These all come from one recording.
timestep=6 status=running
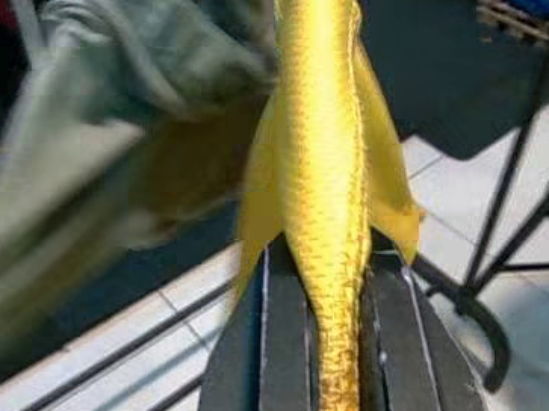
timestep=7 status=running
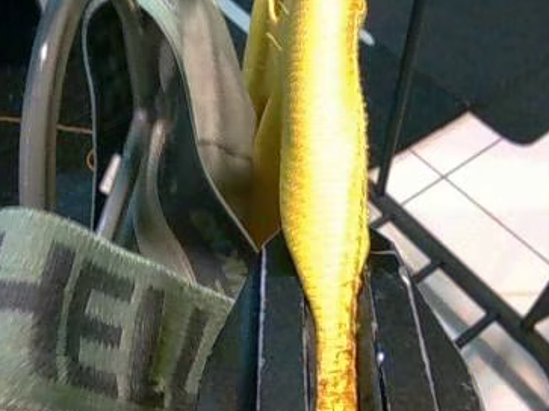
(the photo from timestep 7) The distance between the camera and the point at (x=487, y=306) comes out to 0.785 meters.
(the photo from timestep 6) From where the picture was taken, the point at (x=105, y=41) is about 0.211 meters away.
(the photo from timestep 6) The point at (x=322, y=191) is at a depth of 0.087 meters.
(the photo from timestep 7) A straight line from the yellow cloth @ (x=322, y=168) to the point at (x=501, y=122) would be 1.097 meters long.
